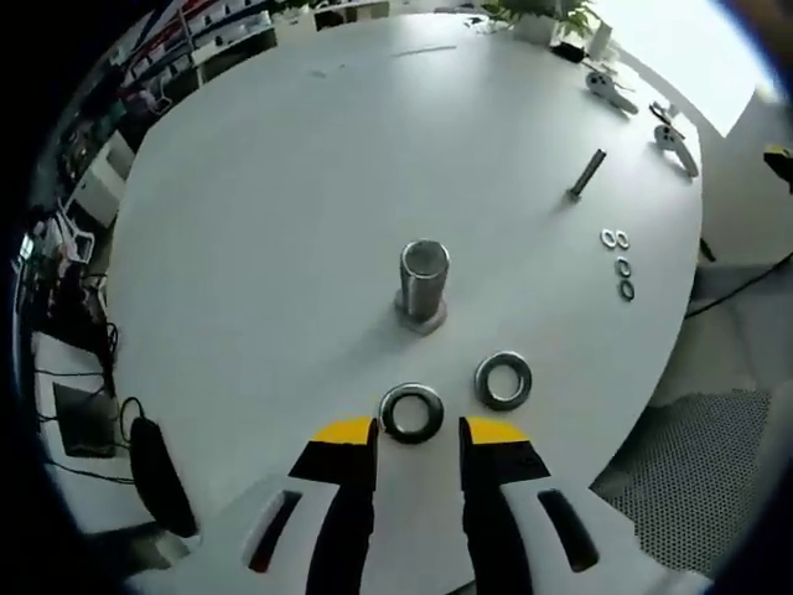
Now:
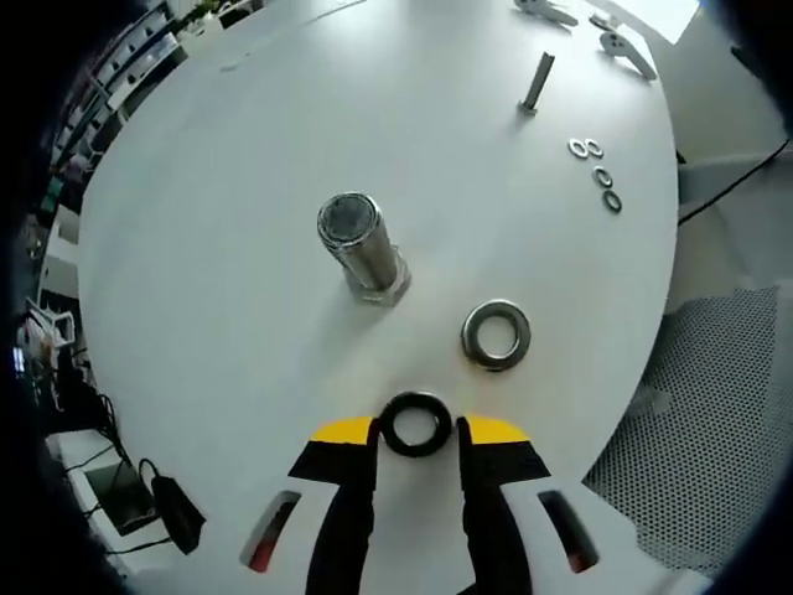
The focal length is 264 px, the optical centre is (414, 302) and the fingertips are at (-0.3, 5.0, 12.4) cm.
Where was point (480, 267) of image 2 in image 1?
[503, 322]
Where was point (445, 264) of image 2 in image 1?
[476, 313]
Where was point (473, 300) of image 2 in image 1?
[492, 348]
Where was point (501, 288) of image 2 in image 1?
[516, 342]
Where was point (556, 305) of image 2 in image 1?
[559, 368]
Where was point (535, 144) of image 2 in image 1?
[573, 228]
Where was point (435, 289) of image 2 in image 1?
[462, 331]
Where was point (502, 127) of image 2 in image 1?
[547, 206]
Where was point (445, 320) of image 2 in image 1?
[464, 358]
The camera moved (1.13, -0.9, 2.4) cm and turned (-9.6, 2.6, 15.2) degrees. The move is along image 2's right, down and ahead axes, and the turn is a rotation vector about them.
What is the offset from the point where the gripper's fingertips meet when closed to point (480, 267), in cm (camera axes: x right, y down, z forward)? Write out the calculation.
In image 1: (503, 322)
Lens distortion: too large to triangulate
Estimated depth ≈ 13.4 cm
Right of the camera = (x - centre x) × depth / focal length = (480 - 414) × 13.4 / 264 = 3.4 cm
Down from the camera = (y - centre y) × depth / focal length = (267 - 302) × 13.4 / 264 = -1.8 cm
Offset = (right, down, depth) - fingertips = (3.4, -1.8, 13.4) - (-0.3, 5.0, 12.4) = (3.7, -6.8, 1.0) cm
Between the fingers? no
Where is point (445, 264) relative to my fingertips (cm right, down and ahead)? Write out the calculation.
In image 1: (476, 313)
Lens distortion: too large to triangulate
Estimated depth ≈ 13.4 cm
Right of the camera = (x - centre x) × depth / focal length = (445 - 414) × 13.4 / 264 = 1.6 cm
Down from the camera = (y - centre y) × depth / focal length = (264 - 302) × 13.4 / 264 = -1.9 cm
Offset = (right, down, depth) - fingertips = (1.6, -1.9, 13.4) - (-0.3, 5.0, 12.4) = (1.9, -6.9, 1.0) cm
Between the fingers? no
